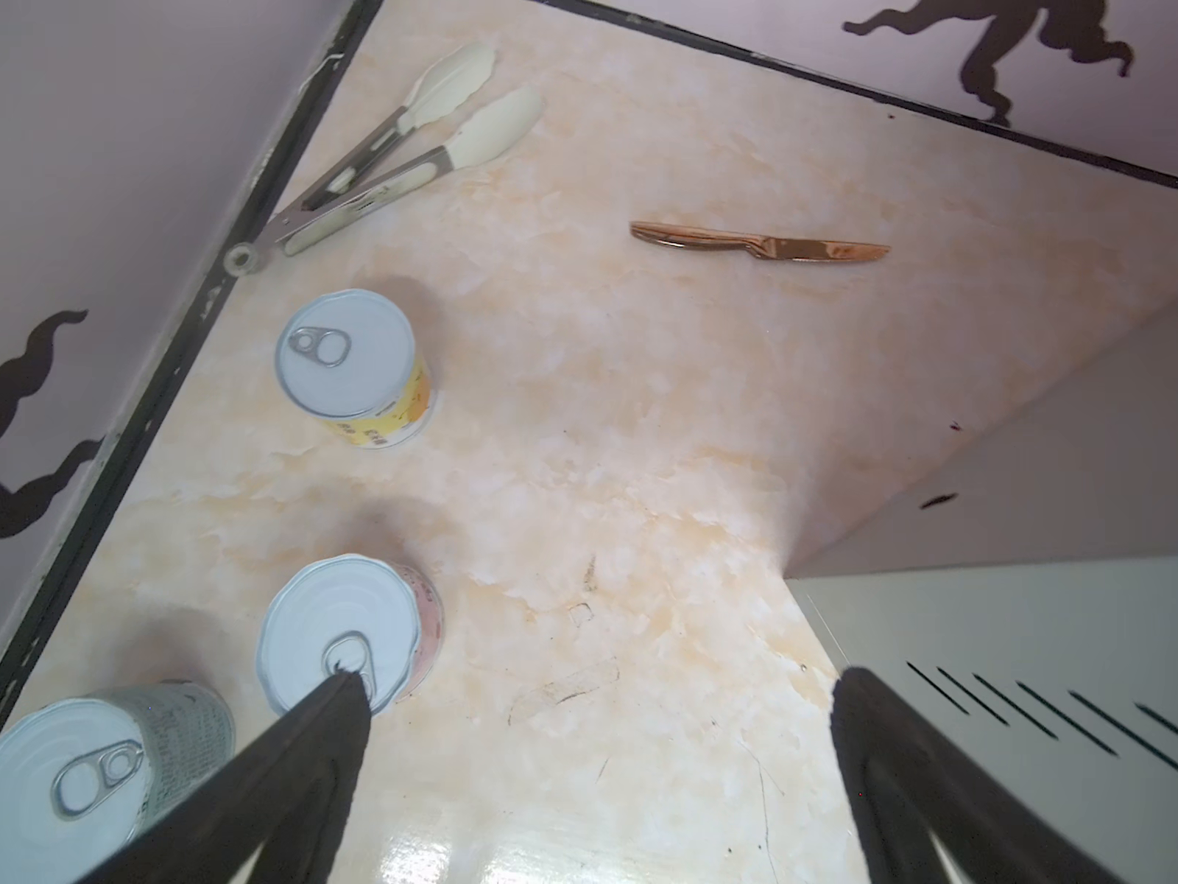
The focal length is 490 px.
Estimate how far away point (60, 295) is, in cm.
30.6
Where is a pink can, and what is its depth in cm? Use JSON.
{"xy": [353, 615], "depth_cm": 23.9}
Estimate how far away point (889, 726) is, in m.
0.08
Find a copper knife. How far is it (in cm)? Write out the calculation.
Pixel: (668, 234)
Edge pixels: (632, 233), (880, 257)
Apparent size = √((880 - 632)² + (257 - 233)²) = 249 px
Actual size ≈ 20.5 cm
Depth = focal length · actual size / apparent size = 490 · 20.5 / 249 = 40.3 cm
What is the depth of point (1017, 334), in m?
0.40
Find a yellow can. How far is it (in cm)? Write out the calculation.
Pixel: (353, 373)
Edge pixels: (291, 398), (416, 346)
Apparent size = √((416 - 291)² + (398 - 346)²) = 135 px
Actual size ≈ 7.1 cm
Depth = focal length · actual size / apparent size = 490 · 7.1 / 135 = 25.8 cm
